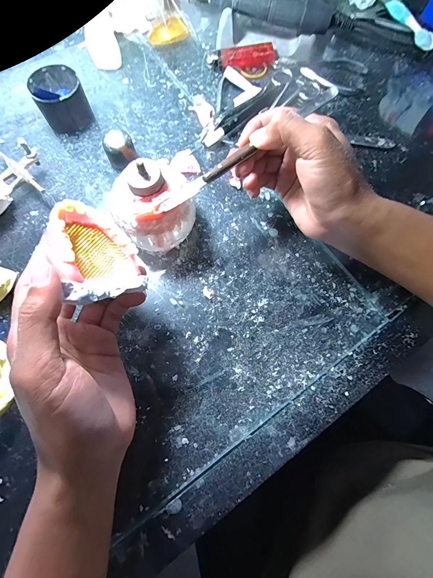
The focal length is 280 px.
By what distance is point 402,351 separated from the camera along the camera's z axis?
10.03 inches

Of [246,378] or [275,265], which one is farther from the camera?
[275,265]

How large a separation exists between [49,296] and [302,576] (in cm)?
33.5

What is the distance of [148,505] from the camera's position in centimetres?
21.5

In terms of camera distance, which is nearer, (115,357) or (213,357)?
(115,357)

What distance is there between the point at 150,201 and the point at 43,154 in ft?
0.580

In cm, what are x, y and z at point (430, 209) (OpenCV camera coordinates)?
(22.9, -8.5, 30.4)

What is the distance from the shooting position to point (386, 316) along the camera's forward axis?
0.265m

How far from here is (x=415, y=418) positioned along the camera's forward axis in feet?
1.794

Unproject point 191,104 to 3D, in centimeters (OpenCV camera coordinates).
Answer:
(-3.0, -21.9, 33.7)

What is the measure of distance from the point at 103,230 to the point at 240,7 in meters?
0.335

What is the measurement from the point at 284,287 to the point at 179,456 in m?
0.169

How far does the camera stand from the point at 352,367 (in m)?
0.250

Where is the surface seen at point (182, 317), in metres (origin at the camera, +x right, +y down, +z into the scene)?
(-0.031, 0.026, 0.258)

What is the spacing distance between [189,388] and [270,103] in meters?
0.330

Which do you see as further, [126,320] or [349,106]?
[349,106]

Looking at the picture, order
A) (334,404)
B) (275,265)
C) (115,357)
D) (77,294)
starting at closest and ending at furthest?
(77,294) → (115,357) → (334,404) → (275,265)

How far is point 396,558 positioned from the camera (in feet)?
0.731

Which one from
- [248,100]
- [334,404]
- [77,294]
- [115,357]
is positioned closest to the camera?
[77,294]

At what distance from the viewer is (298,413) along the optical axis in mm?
238

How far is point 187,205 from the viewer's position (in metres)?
0.249

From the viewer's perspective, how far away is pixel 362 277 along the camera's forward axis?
0.905ft

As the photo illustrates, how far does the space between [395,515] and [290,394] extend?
0.459ft
